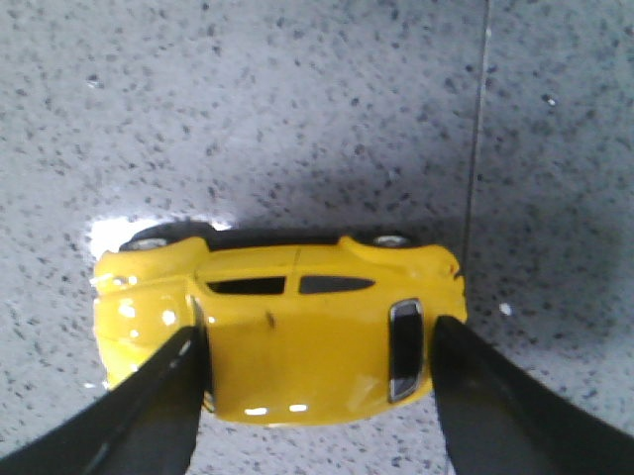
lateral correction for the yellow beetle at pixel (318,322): Left 0.2 centimeters
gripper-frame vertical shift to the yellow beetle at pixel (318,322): Up 1.1 centimeters
